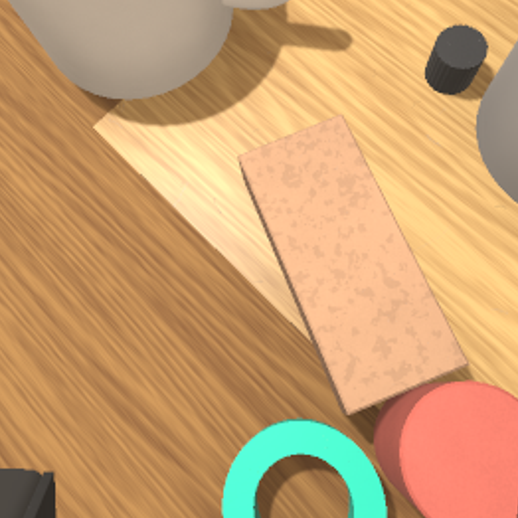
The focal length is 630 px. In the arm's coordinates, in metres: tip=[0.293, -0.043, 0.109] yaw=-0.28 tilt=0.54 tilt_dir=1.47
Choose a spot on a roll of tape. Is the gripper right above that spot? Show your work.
Roll of tape: pixel (315, 443)
Where the gripper would land: (291, 449)
Gap right in the picture ≈ 0.008 m
Gap up in the picture ≈ 0.001 m
Picture right, in the arm's axes = (cos(yaw), sin(yaw)) = (cos(-0.28), sin(-0.28)) = (0.961, -0.276)
Picture up, in the arm's axes = (-sin(yaw), cos(yaw)) = (0.276, 0.961)
Move = gap right × picture right + gap up × picture up = 0.008 × (0.961, -0.276) + 0.001 × (0.276, 0.961) = (0.008, -0.001) m
Target = tip + move = (0.293, -0.043) + (0.008, -0.001) = (0.301, -0.044) m
Length of the move = √(0.008² + (-0.001)²) = 0.008 m
Lined up (within 0.02 m)? 0.008 < 0.02, so yes
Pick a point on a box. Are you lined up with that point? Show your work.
Box: pixel (348, 265)
Where the gripper would land: (291, 449)
Gap right in the picture ≈ 0.021 m
Gap up in the picture ≈ 0.058 m
Picture right, in the arm's axes = (cos(yaw), sin(yaw)) = (cos(-0.28), sin(-0.28)) = (0.961, -0.276)
Picture up, in the arm's axes = (-sin(yaw), cos(yaw)) = (0.276, 0.961)
Move = gap right × picture right + gap up × picture up = 0.021 × (0.961, -0.276) + 0.058 × (0.276, 0.961) = (0.036, 0.050) m
Target = tip + move = (0.293, -0.043) + (0.036, 0.050) = (0.329, 0.007) m
Length of the move = √(0.036² + 0.050²) = 0.062 m
Lined up (within 0.02 m)? 0.062 ≥ 0.02, so no
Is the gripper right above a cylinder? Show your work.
Cylinder: pixel (463, 457)
Where the gripper would land: (291, 449)
Gap right in the picture ≈ 0.045 m
Gap up in the picture ≈ 0.003 m
Picture right, in the arm's axes = (cos(yaw), sin(yaw)) = (cos(-0.28), sin(-0.28)) = (0.961, -0.276)
Picture up, in the arm's axes = (-sin(yaw), cos(yaw)) = (0.276, 0.961)
Move = gap right × picture right + gap up × picture up = 0.045 × (0.961, -0.276) + 0.003 × (0.276, 0.961) = (0.044, -0.010) m
Target = tip + move = (0.293, -0.043) + (0.044, -0.010) = (0.337, -0.053) m
Length of the move = √(0.044² + (-0.010)²) = 0.045 m
Lined up (within 0.02 m)? 0.045 ≥ 0.02, so no
